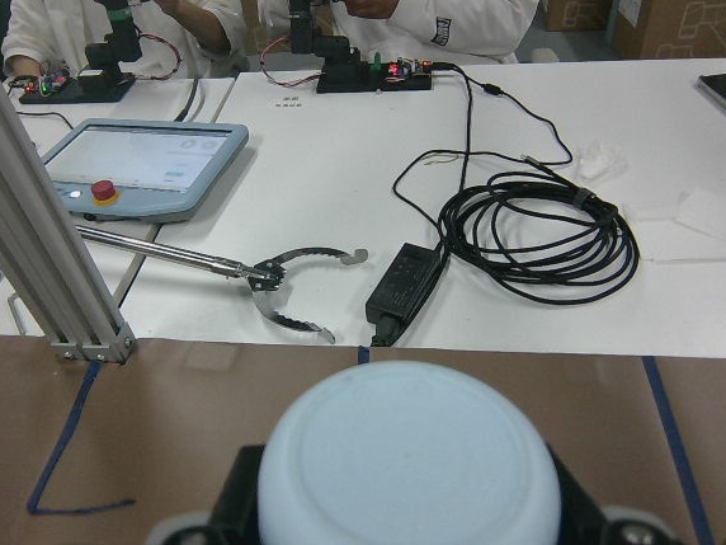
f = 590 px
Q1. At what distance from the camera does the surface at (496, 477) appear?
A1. 12 centimetres.

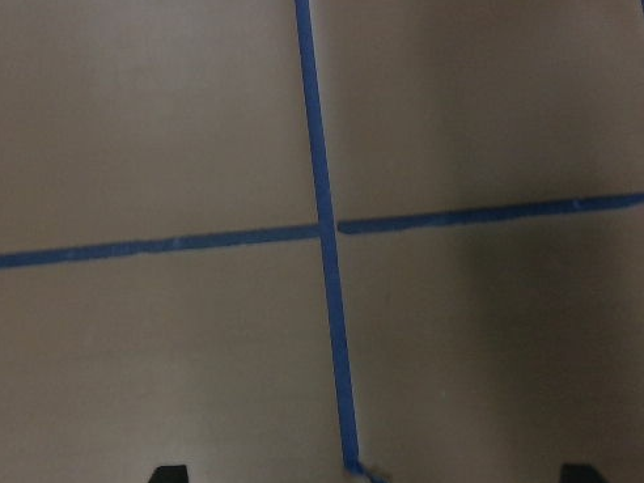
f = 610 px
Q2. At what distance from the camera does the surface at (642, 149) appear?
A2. 42 centimetres.

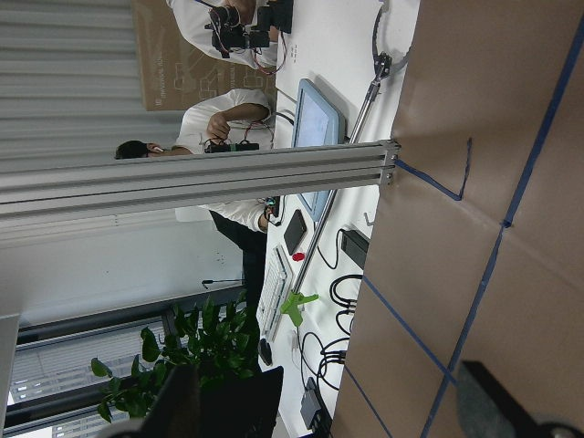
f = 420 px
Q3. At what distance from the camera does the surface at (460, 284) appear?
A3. 57 centimetres.

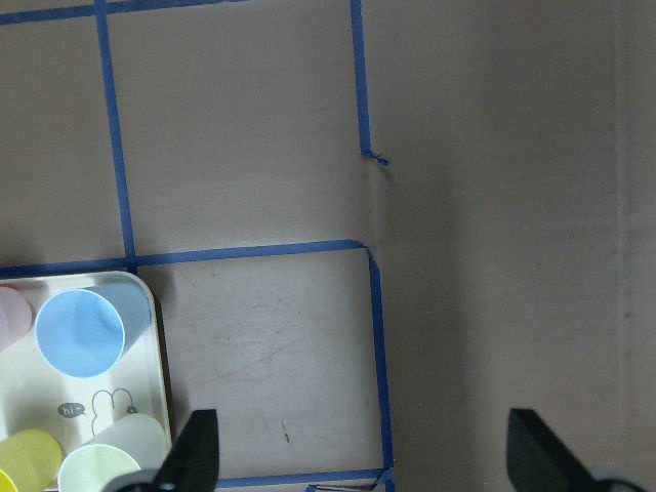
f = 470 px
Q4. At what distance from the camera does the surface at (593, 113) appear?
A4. 45 centimetres.

